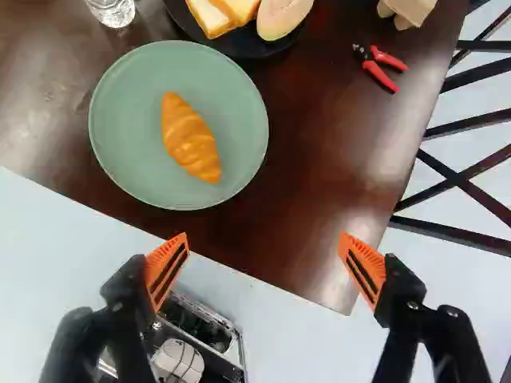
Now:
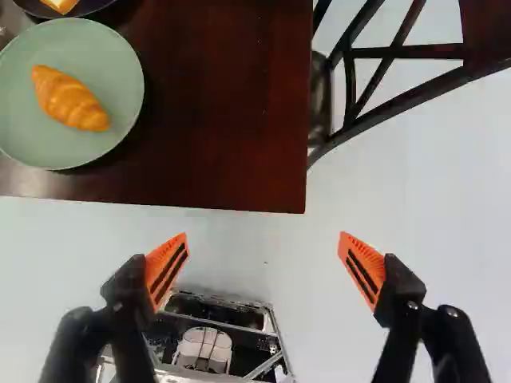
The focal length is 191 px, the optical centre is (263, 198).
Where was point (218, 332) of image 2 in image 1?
[194, 352]
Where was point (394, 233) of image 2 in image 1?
hidden
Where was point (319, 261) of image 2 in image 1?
[300, 304]
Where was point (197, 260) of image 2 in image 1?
[190, 263]
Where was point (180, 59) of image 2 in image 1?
[300, 137]
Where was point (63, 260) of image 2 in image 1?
[58, 213]
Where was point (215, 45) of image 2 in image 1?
[335, 136]
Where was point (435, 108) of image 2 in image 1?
[450, 206]
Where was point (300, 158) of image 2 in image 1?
hidden
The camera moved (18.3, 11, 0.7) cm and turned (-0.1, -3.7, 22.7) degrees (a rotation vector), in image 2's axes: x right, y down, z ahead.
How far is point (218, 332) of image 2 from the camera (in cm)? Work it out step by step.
Match in image 1: (194, 352)
Lens distortion: small
Without the rotation = (194, 352) rotated by (0.1, 3.7, -22.7) degrees = (271, 362)
Disparity in x = 271 − 218 = 53 px
Pixels from centre = 271 − 263 = 8 px
Depth = (focal length × move right − pixels from centre × move ahead) / disparity = (191 × 18.3 − 8 × 0.7) / 53 = (3495.3 − 5.6) / 53 = 3489.7 / 53 = 65.8 cm
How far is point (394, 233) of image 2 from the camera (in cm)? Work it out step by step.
Match in image 1: hidden, so can't triangulate
Depth ≈ 110.8 cm
